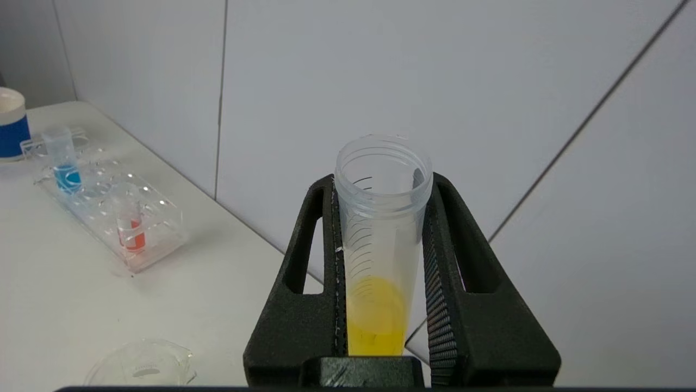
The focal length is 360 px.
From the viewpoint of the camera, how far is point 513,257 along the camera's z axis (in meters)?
0.374

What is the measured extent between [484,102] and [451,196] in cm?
24.3

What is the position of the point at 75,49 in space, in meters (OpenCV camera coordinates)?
(-0.507, -0.278, 0.646)

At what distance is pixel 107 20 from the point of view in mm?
555

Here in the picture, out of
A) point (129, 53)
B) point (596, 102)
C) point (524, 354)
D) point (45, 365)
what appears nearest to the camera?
point (524, 354)

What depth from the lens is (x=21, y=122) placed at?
550 millimetres

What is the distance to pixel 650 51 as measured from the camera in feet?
0.814

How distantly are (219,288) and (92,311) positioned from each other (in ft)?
0.489

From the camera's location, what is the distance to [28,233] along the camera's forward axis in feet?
1.565

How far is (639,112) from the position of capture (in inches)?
10.46

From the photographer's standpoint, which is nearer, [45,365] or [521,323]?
[521,323]

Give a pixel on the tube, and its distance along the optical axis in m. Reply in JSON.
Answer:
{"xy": [381, 239], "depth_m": 0.113}

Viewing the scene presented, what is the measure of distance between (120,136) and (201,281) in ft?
1.194

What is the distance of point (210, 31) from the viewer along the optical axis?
45.1cm

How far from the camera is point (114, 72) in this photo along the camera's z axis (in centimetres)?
61.2

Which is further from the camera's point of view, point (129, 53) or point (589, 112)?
point (129, 53)

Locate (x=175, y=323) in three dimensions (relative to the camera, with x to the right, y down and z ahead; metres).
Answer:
(-0.223, 0.155, 0.448)

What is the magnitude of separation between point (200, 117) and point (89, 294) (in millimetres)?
283
